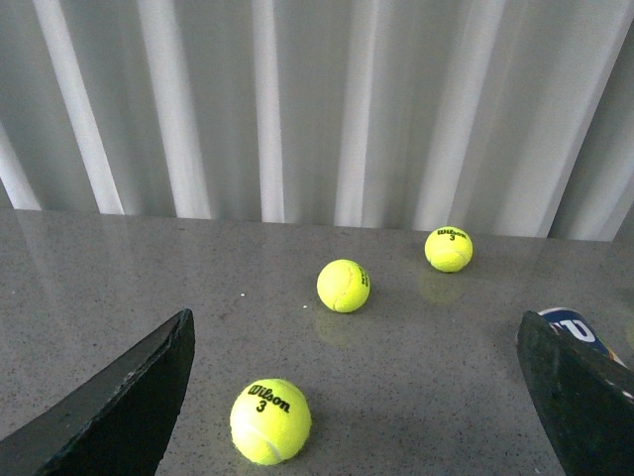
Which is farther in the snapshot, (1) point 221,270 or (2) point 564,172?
(2) point 564,172

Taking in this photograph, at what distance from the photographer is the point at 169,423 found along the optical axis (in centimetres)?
8.7

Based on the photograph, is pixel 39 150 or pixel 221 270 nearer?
pixel 221 270

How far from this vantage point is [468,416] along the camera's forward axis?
38.6 cm

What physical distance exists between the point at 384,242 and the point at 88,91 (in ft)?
1.684

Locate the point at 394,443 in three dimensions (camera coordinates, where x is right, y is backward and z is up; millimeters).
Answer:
(71, -357, -182)

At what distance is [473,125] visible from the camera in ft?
1.962

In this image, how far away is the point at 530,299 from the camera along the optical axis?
0.554 metres

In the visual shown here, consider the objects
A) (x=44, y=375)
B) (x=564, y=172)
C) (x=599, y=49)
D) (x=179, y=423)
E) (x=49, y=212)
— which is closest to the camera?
(x=179, y=423)

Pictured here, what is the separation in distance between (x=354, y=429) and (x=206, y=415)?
14.0cm

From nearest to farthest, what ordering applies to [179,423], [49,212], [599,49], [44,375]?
1. [179,423]
2. [44,375]
3. [599,49]
4. [49,212]

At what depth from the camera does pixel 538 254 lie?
667mm

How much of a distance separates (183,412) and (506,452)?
0.985 feet

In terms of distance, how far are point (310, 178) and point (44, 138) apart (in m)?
0.453

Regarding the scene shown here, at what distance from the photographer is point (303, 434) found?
1.061 feet

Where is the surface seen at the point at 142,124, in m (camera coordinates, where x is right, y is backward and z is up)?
(-0.285, -0.643, 0.195)

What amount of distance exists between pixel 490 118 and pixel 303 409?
20.13 inches

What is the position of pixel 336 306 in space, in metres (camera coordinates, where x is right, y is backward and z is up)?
(0.024, -0.484, -0.077)

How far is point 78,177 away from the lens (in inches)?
27.30

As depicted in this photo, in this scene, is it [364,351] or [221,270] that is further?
[221,270]

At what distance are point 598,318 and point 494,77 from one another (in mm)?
364

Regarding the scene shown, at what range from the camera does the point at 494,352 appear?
462 mm

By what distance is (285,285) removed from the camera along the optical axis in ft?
1.804
